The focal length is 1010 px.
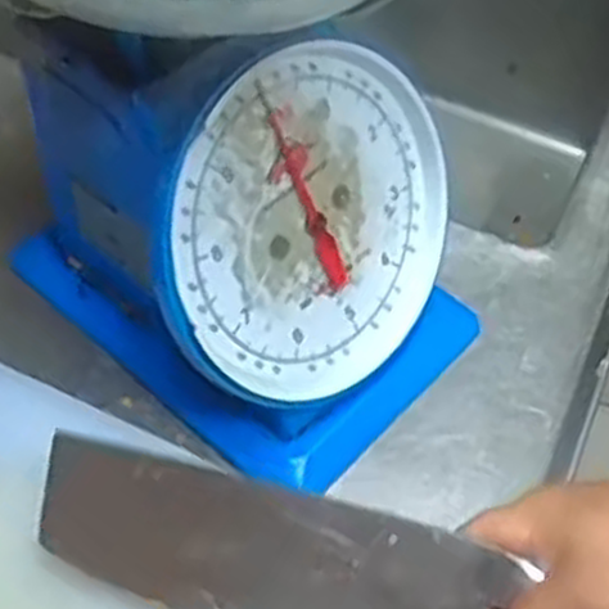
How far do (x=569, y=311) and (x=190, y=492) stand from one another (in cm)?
29.6

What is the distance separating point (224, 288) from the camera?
0.523 m

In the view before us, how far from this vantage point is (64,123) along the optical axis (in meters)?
0.540

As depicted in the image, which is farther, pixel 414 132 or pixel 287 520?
pixel 414 132

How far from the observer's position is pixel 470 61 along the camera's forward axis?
1226 millimetres

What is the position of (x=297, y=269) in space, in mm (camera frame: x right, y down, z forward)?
(-4, -20, 554)

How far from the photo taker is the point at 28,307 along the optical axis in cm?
70.2

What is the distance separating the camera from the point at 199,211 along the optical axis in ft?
1.658

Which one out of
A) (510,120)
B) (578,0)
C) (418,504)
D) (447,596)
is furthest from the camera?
(510,120)

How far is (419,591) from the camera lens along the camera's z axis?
460 millimetres

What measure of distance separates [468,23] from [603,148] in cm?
51.1

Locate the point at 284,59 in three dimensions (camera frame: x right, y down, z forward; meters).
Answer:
(-0.011, -0.129, 0.522)

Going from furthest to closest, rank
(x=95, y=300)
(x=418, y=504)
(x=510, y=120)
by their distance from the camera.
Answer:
(x=510, y=120)
(x=95, y=300)
(x=418, y=504)

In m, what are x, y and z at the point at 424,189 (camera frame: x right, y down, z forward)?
(0.073, -0.070, 0.607)

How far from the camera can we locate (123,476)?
491mm

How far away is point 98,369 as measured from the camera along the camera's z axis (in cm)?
64.1

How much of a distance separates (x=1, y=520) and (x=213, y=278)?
0.161 metres

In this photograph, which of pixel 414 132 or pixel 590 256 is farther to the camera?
pixel 590 256

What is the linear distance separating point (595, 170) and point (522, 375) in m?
0.190

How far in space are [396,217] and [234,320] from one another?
128mm

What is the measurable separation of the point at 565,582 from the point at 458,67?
36.61 inches

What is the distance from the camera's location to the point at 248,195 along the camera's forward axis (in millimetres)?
521

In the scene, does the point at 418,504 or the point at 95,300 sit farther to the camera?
the point at 95,300
